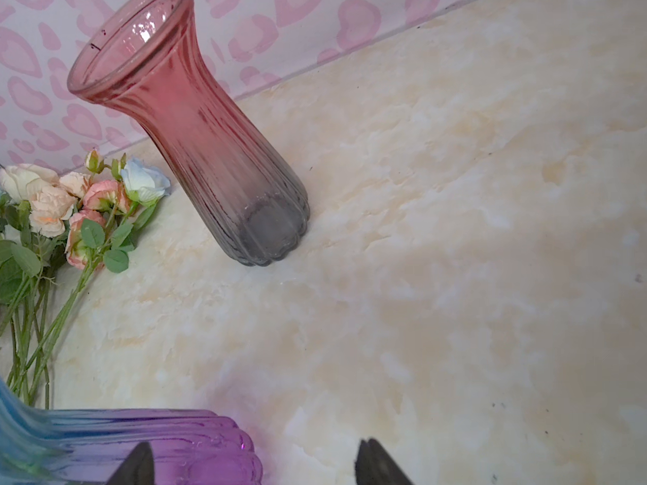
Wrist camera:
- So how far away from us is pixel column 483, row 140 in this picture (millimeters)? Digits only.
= 349
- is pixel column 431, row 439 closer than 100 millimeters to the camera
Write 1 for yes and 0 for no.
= 0
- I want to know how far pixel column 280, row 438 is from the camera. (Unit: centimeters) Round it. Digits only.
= 27
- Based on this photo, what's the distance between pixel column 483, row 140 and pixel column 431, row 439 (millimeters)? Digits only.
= 243
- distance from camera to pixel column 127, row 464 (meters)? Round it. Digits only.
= 0.07
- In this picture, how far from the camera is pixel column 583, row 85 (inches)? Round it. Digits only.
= 14
